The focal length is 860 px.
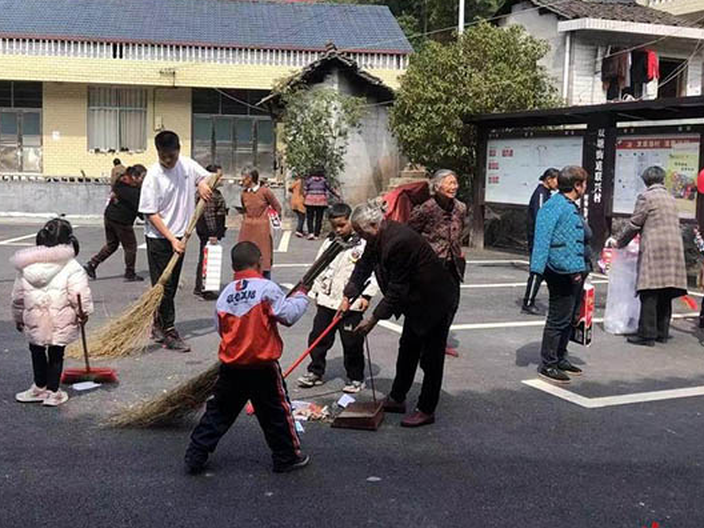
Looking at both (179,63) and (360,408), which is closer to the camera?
(360,408)

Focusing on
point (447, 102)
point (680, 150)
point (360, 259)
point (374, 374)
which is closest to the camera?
point (360, 259)

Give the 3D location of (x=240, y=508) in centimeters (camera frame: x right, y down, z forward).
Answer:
(-56, 123, 430)

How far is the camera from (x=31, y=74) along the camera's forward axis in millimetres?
24672

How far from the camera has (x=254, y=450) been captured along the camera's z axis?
17.1ft

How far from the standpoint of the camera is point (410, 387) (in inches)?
242

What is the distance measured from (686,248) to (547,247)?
700cm

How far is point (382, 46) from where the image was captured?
2602 centimetres

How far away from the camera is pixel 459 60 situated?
17945 mm

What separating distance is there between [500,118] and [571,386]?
9523 mm

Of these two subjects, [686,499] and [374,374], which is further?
[374,374]

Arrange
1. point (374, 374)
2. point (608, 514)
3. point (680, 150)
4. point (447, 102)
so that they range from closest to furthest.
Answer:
point (608, 514), point (374, 374), point (680, 150), point (447, 102)

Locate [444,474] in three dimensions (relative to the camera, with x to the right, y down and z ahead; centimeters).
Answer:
(52, 119, 490)

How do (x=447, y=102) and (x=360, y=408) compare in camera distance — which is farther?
(x=447, y=102)

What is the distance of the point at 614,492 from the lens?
4.70m

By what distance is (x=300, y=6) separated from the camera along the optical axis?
29.0 m

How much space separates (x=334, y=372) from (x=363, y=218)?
2045mm

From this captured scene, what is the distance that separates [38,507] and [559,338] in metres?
4.43

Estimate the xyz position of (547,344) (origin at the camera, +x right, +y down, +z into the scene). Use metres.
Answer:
(1.61, 0.67, 7.18)

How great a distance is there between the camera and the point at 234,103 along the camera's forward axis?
86.2 feet

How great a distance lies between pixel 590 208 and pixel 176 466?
404 inches

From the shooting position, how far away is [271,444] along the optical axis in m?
4.79

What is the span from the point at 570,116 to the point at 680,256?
610 cm
